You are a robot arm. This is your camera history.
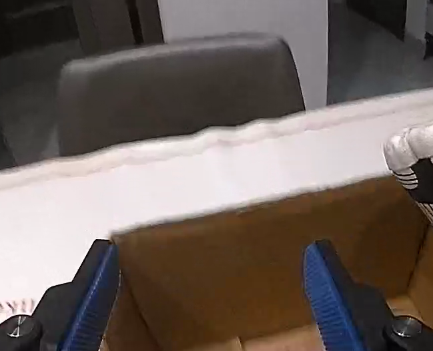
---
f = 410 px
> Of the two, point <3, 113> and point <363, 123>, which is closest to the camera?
point <363, 123>
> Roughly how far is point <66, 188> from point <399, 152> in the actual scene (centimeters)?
approx. 46 cm
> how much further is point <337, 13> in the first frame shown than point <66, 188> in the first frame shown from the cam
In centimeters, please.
approx. 264 cm
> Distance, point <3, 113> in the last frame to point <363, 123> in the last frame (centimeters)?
approx. 226 cm
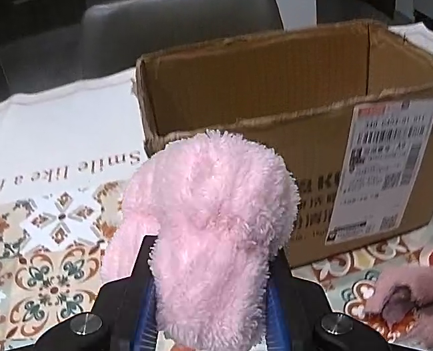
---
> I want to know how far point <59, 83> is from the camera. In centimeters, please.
approx. 230 cm
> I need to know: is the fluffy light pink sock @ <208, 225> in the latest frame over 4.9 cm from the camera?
yes
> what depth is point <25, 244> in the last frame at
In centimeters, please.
approx. 39 cm
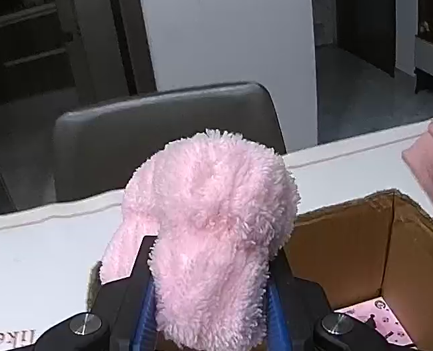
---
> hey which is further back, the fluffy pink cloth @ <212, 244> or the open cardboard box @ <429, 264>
the open cardboard box
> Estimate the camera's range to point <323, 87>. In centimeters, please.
approx. 270 cm
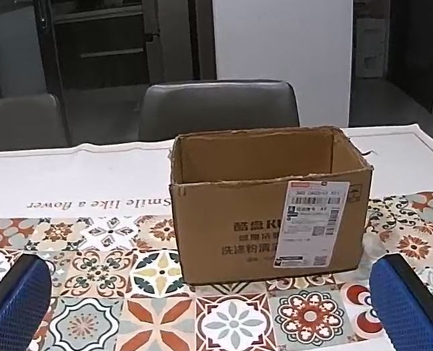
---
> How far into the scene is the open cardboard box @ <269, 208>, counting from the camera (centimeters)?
approx. 46 cm
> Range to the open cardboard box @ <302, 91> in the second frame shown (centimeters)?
approx. 39 cm
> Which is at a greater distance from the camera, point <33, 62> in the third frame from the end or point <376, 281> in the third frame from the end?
point <33, 62> in the third frame from the end
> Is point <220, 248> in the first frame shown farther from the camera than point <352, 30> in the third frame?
no
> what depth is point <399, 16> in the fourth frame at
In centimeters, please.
approx. 323 cm
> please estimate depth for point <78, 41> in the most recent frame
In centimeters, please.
approx. 341 cm
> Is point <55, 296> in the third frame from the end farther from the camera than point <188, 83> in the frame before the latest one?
no
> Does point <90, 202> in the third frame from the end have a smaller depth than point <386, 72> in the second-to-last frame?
yes
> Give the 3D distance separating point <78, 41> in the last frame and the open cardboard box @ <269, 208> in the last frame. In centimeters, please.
approx. 345 cm
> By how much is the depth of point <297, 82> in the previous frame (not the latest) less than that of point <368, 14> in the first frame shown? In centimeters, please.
152 cm
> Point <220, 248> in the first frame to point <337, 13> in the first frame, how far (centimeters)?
approx. 337 cm
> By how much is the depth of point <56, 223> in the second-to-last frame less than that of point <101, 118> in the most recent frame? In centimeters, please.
245 cm
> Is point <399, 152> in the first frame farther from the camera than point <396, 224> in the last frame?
no
